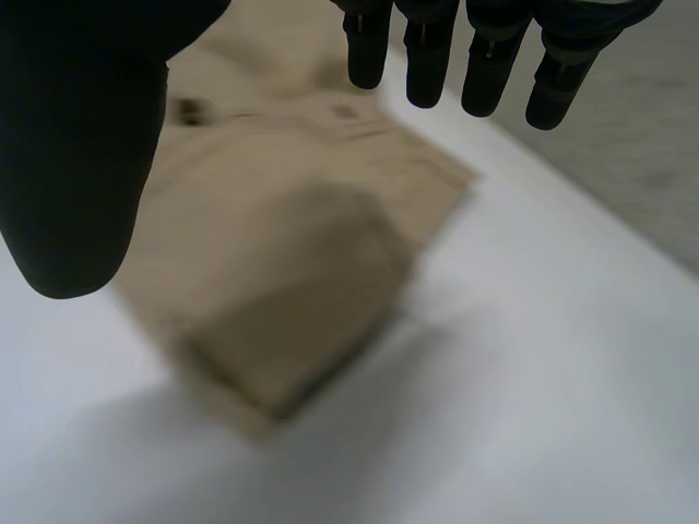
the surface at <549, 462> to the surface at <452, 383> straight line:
6 cm.
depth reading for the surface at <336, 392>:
20 cm.
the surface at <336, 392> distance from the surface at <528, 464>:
10 cm.
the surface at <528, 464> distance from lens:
21 cm.
